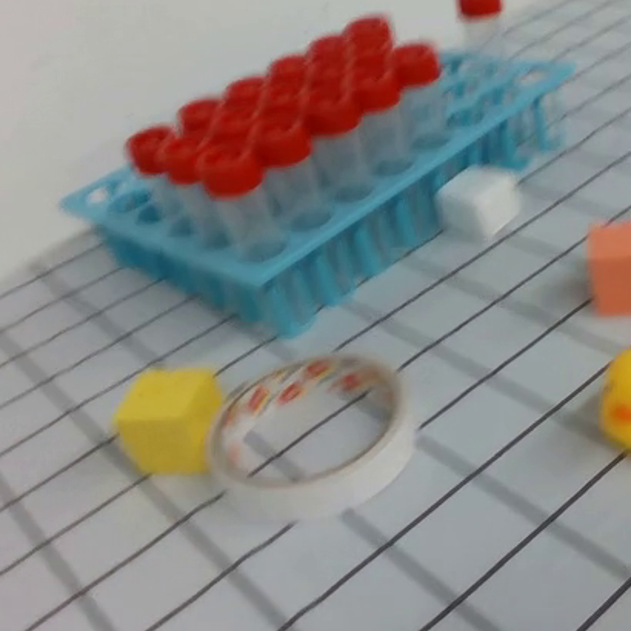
**Which edge of the image, right or left, should be trimmed inward to remove the white cube at x=477, y=202 while keeping the yellow cube at x=166, y=411?**
right

**Putting the yellow cube at x=166, y=411 and the white cube at x=477, y=202 in a lunchbox without changing their sideways order in the image, on which side does the yellow cube at x=166, y=411 end up: left or right?**
left

**Which side border of the image, right or left, has more space between it and the blue test-tube rack at x=502, y=117?**
left

**Moving the blue test-tube rack at x=502, y=117 which way, right or left, would make it less off-centre in the picture?**
left

